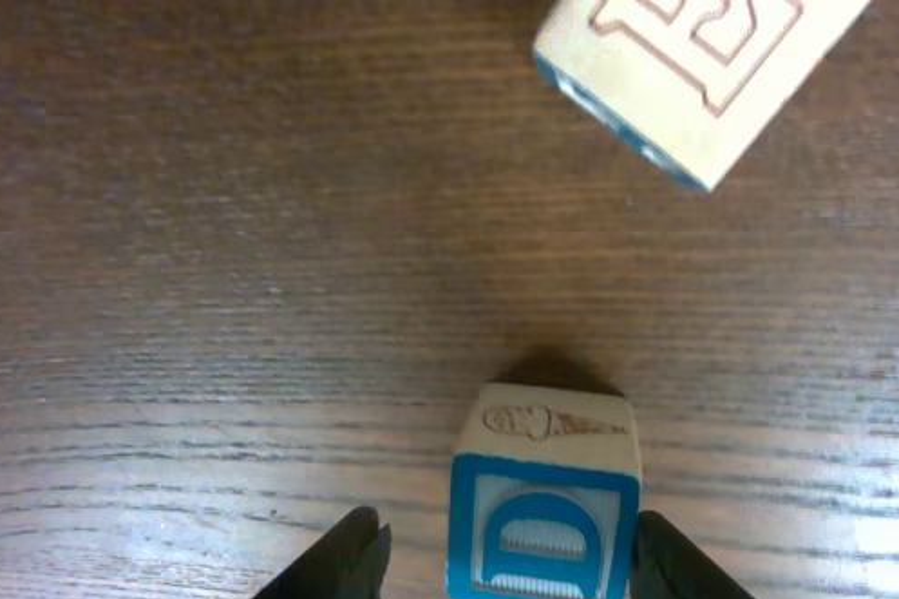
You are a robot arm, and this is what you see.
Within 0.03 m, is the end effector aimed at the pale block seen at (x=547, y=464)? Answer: yes
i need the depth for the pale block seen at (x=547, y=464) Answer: It's 0.090 m away.
